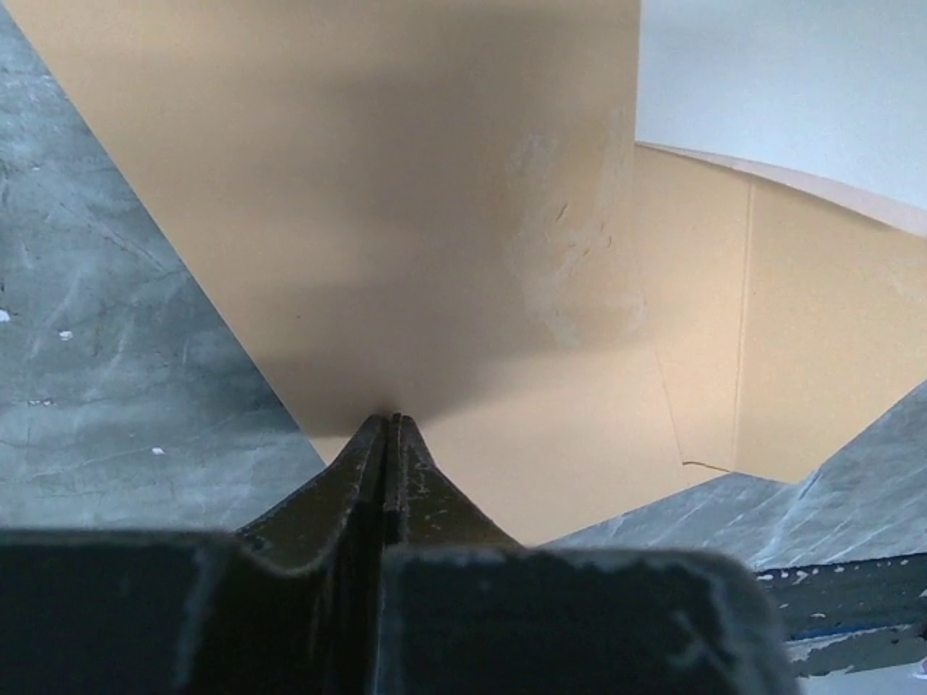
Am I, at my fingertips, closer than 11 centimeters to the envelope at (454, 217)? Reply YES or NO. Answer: YES
